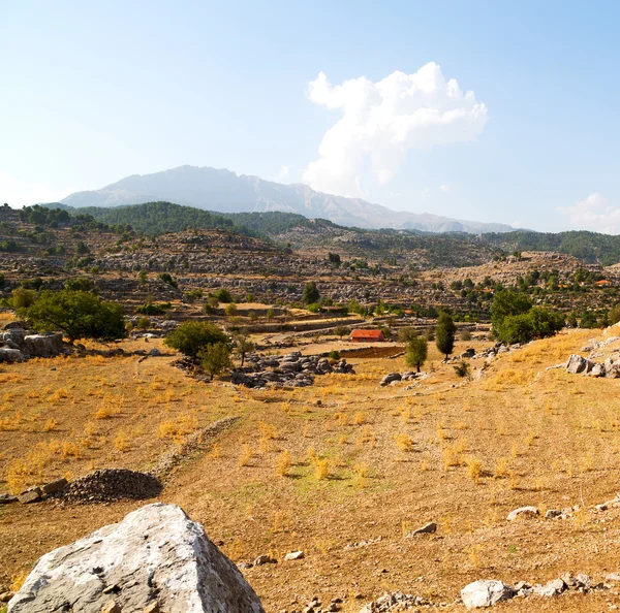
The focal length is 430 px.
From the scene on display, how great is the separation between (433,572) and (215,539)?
6360mm

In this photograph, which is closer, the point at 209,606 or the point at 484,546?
the point at 209,606

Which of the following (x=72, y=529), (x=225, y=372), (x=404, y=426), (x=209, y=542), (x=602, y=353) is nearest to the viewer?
(x=209, y=542)

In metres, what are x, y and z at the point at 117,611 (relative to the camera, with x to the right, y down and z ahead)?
(-2.31, 3.65, 5.14)

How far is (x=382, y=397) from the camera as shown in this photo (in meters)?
32.8

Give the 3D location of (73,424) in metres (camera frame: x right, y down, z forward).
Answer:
(-13.45, 6.74, 24.45)

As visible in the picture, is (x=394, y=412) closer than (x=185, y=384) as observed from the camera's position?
Yes

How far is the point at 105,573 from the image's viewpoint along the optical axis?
18.9 ft

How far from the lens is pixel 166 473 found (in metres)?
18.1

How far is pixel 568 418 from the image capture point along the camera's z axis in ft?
71.9

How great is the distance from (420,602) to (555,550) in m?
3.59

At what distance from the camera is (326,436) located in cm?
2323

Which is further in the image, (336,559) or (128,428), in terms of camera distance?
(128,428)

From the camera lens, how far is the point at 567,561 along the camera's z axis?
350 inches

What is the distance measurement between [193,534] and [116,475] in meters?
11.8

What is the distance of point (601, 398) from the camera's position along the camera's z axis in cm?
2394

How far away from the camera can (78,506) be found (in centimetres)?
1476

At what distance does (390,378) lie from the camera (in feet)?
147

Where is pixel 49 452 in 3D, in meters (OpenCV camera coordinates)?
(-12.11, 6.79, 19.92)

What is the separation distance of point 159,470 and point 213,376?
73.6ft

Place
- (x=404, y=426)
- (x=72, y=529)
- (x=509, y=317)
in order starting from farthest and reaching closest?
(x=509, y=317) > (x=404, y=426) > (x=72, y=529)

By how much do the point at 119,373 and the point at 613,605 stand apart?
3835cm

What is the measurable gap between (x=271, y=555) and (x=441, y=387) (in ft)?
88.9
